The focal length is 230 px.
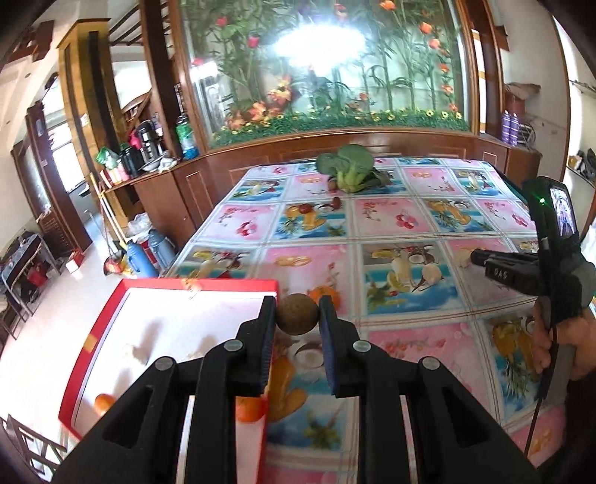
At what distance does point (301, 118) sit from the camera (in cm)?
120.0

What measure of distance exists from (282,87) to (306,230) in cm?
111.4

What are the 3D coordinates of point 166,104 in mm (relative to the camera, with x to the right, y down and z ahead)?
(-860, -941, 1133)

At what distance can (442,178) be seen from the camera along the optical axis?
0.472 m

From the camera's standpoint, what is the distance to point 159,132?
1.378 meters

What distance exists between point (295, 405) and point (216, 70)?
155.8 centimetres

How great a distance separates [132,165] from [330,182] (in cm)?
148.3

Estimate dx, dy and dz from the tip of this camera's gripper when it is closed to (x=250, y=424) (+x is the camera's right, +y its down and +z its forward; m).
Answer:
(-0.039, 0.120, 0.022)

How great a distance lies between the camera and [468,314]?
20.3 cm

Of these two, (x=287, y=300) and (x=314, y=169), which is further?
(x=314, y=169)

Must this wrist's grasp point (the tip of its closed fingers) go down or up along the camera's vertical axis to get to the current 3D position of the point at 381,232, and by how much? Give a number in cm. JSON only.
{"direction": "up", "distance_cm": 5.5}

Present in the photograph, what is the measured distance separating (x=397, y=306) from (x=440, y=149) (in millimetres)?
1318

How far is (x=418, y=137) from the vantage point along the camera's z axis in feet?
3.537

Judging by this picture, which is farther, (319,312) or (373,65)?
(373,65)

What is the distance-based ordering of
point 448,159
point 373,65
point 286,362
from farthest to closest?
point 373,65
point 448,159
point 286,362

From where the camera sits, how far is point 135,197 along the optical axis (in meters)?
1.689

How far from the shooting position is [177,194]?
132.5 centimetres

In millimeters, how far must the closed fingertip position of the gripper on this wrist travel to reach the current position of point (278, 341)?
122

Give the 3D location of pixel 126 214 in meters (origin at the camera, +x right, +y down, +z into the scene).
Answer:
(-1.482, -0.273, 1.606)

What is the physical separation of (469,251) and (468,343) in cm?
15.9

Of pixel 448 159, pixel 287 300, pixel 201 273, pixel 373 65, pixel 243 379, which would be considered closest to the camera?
pixel 243 379

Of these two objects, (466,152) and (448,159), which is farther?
(466,152)

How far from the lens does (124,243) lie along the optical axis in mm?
1643

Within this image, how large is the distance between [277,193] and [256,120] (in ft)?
3.072

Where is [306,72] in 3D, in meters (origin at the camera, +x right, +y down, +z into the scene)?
(0.060, -0.979, 1.023)

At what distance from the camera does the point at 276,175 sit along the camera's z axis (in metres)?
0.616

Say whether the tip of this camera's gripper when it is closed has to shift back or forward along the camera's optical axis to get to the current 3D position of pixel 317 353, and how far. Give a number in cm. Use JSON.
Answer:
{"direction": "forward", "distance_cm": 8.2}
